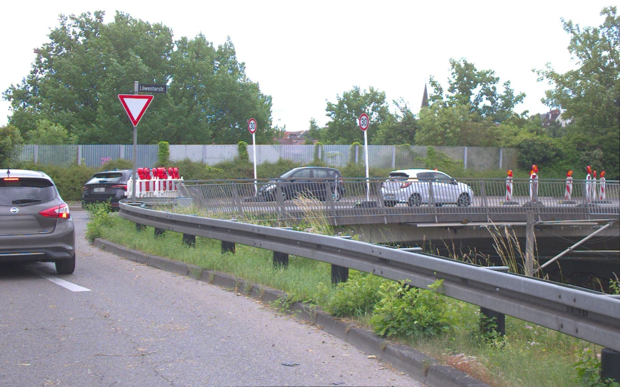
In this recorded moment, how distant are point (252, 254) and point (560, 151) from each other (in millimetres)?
43300

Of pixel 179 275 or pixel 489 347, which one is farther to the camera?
pixel 179 275

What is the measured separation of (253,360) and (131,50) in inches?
2773

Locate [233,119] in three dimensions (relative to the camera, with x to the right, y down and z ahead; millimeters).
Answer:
(-4872, -4625, 72898)

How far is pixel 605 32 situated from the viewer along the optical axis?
60.0 meters

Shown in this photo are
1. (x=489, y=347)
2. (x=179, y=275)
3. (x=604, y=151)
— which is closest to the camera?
(x=489, y=347)

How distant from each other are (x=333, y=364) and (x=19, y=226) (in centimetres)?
736

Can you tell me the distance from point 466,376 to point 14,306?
6553 millimetres

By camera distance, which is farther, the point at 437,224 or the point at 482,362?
the point at 437,224

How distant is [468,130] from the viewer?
57340 mm

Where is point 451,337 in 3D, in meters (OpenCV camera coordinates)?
(1.17, 1.19, 8.98)

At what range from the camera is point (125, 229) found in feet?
70.9

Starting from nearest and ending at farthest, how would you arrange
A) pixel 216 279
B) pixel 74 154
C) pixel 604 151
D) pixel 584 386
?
pixel 584 386
pixel 216 279
pixel 74 154
pixel 604 151

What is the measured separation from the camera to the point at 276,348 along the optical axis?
9.68m

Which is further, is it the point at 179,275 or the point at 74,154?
the point at 74,154

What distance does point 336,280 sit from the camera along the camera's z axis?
12.2 meters

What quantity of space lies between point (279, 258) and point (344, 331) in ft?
20.0

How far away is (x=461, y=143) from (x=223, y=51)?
24539 millimetres

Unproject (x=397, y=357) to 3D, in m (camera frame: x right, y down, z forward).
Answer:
(0.71, 1.32, 8.76)

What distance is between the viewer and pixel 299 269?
14823 millimetres

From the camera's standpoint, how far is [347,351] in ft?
31.2

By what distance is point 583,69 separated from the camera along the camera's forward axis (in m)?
61.5

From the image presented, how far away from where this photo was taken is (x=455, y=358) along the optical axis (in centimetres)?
827
